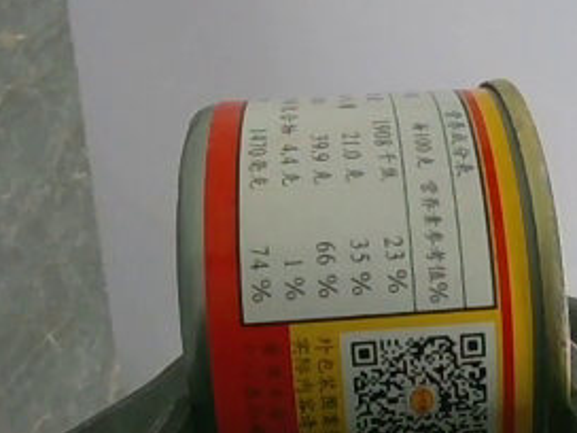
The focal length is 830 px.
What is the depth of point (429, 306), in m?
0.098
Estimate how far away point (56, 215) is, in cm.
61.0
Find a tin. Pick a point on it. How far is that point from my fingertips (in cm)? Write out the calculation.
Where the fingertips would meet: at (383, 335), depth: about 14.9 cm
Tin: at (372, 266), depth: about 9.8 cm
Forward = object depth - fingertip depth = 9.8 - 14.9 = -5.1 cm
Right of the fingertips: about -0.1 cm
Down from the fingertips: about -1.5 cm
Distance = sqrt(forward^2 + right^2 + down^2) = sqrt((-5.1)^2 + (-0.1)^2 + (-1.5)^2) = 5.3 cm
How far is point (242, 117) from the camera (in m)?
0.113
